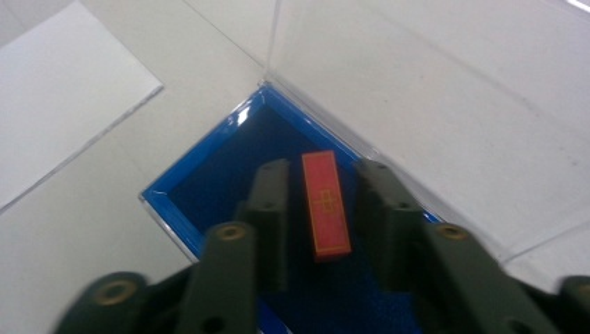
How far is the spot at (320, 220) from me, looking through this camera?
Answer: 9.3 cm
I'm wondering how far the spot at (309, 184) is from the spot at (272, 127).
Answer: 5.8 cm
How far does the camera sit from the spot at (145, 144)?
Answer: 16.8 cm
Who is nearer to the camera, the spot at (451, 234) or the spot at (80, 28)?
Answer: The spot at (451, 234)
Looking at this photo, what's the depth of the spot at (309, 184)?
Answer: 10.0 cm
